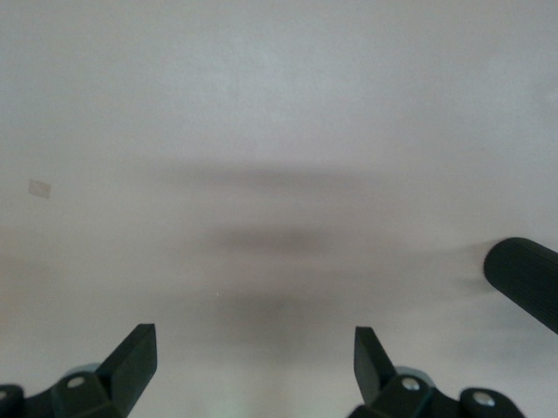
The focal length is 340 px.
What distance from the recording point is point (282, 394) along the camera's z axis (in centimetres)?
59.0

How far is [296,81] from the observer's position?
462mm

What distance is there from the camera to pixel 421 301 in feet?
1.83

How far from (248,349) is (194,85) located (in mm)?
422

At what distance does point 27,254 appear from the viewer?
50.2cm

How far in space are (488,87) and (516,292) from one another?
0.963ft

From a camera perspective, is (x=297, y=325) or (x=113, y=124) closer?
(x=113, y=124)

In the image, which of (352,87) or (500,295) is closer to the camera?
(352,87)

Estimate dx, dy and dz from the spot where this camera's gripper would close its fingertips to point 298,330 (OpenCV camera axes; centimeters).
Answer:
(4.0, 14.0, 39.6)

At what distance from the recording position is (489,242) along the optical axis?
54.0 cm

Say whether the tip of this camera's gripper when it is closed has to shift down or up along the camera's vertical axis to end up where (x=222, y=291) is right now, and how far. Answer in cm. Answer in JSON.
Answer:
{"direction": "down", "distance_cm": 6.9}

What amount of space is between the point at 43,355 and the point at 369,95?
0.65 meters

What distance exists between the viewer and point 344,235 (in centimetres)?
52.2

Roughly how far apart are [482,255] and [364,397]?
1.662 ft

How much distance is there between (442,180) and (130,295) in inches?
20.24

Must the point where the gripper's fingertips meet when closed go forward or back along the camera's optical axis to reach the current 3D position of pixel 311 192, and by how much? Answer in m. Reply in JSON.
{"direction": "forward", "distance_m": 0.338}

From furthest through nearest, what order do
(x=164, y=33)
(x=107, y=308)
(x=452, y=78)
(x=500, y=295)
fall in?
(x=500, y=295)
(x=107, y=308)
(x=452, y=78)
(x=164, y=33)

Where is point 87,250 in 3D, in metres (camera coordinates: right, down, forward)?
(-0.292, 0.060, 0.505)

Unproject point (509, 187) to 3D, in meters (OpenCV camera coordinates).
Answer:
(0.354, -0.035, 0.518)

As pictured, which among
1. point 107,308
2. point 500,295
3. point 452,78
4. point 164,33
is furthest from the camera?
point 500,295

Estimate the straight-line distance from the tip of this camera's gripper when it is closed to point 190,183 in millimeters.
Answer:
361

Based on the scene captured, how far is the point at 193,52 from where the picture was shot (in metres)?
0.45

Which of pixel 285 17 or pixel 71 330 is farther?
pixel 71 330

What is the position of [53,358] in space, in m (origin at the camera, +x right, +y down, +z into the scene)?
(-0.373, 0.243, 0.548)

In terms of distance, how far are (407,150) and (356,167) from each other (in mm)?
80

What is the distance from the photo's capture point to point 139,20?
432 mm

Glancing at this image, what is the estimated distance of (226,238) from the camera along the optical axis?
0.51 meters
